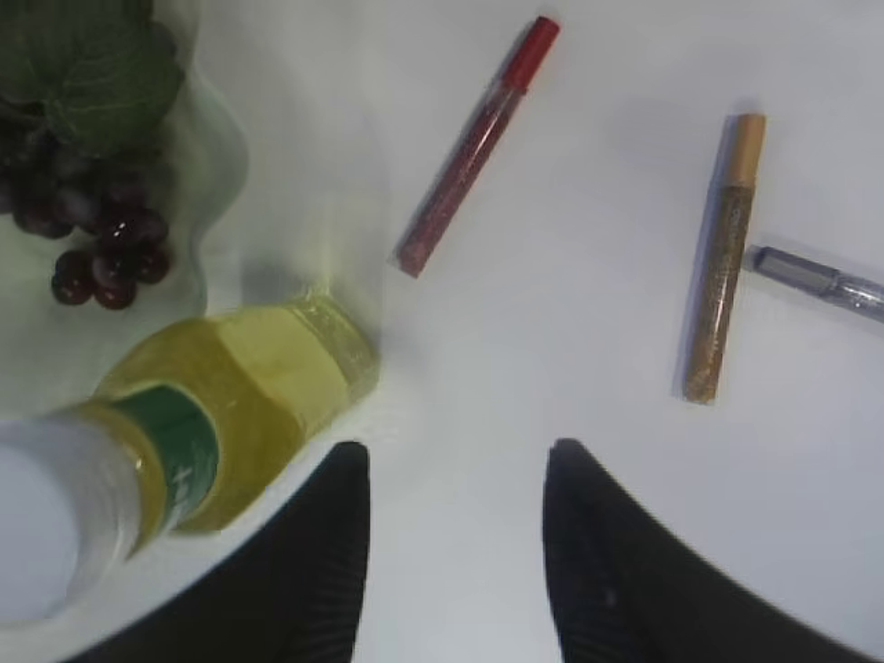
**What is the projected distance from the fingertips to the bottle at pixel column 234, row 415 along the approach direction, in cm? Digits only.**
7.4

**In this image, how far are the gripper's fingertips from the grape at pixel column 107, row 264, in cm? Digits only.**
24.7

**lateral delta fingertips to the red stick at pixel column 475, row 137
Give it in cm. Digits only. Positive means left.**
-1.2

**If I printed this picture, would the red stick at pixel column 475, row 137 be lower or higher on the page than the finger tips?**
higher

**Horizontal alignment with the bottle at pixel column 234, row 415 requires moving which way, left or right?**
left

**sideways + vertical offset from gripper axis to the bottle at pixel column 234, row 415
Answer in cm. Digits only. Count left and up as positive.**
(6.4, -2.8)

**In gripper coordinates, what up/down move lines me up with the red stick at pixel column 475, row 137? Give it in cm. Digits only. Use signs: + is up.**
3.4

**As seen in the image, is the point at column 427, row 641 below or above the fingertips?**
below

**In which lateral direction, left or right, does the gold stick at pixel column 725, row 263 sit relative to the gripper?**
right

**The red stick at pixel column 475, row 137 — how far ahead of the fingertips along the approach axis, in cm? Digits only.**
22.1

